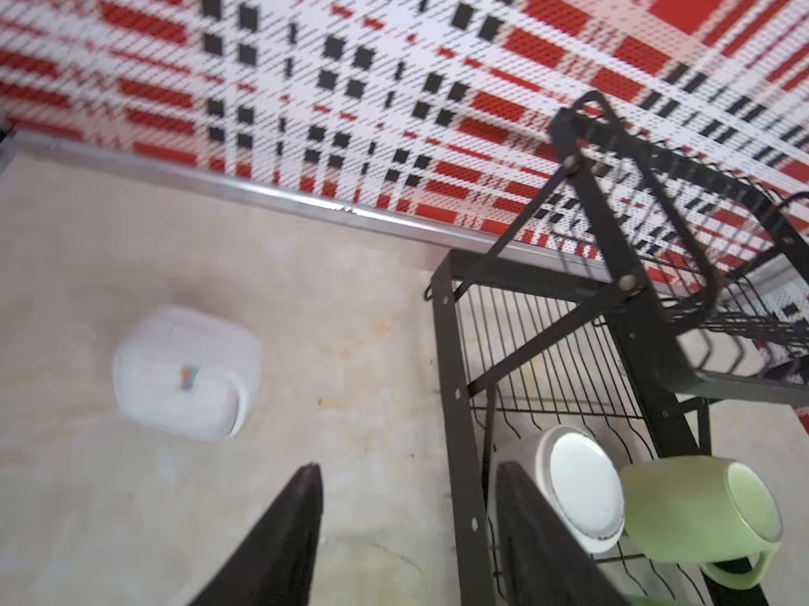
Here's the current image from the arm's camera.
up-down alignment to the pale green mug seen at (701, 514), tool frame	down: 8.7 in
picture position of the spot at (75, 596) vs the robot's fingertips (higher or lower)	lower
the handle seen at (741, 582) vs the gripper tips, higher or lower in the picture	lower
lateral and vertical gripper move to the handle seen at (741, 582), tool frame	right: 12.0 in, down: 11.7 in
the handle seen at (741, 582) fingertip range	17.4 in
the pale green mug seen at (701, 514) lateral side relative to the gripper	right
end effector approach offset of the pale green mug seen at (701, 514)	5.1 in
